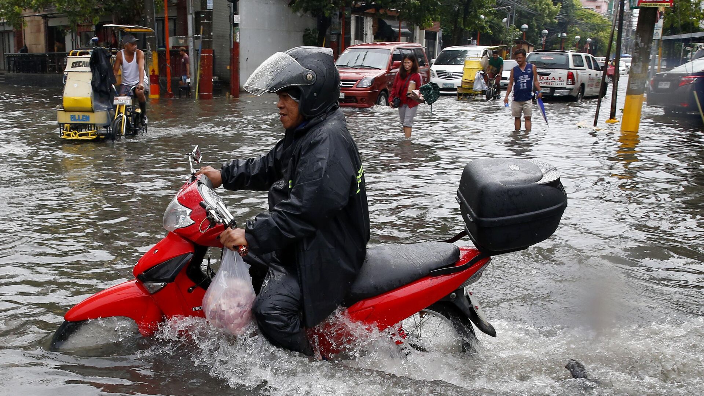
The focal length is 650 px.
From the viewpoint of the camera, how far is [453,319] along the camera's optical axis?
10.8 ft

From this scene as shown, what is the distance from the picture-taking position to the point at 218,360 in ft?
10.5

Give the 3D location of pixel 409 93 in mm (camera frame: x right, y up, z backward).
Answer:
(1049, 1895, -11742)

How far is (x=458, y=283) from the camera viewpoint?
3.09 meters

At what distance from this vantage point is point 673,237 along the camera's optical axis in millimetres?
5812

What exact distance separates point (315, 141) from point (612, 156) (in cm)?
860

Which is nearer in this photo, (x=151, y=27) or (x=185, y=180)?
(x=185, y=180)

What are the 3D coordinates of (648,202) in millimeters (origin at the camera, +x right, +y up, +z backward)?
(3243, -46, -7062)

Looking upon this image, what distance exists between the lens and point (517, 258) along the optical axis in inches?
209

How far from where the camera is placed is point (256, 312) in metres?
2.87

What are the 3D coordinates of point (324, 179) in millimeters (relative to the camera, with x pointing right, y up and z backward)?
(-117, 78, -2730)

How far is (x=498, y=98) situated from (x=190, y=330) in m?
21.8

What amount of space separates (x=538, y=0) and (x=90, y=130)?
62024 mm

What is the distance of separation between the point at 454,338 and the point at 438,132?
396 inches

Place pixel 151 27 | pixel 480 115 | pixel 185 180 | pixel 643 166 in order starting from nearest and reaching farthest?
pixel 185 180, pixel 643 166, pixel 480 115, pixel 151 27

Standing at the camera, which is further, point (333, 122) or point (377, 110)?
point (377, 110)

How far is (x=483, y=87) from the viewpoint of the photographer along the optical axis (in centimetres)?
2292

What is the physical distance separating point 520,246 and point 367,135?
946 cm

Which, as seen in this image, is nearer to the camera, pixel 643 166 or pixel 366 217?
pixel 366 217

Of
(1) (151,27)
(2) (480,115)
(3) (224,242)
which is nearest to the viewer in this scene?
(3) (224,242)

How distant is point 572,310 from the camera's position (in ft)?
14.1

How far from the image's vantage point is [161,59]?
93.4 ft

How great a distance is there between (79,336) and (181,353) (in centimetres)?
50
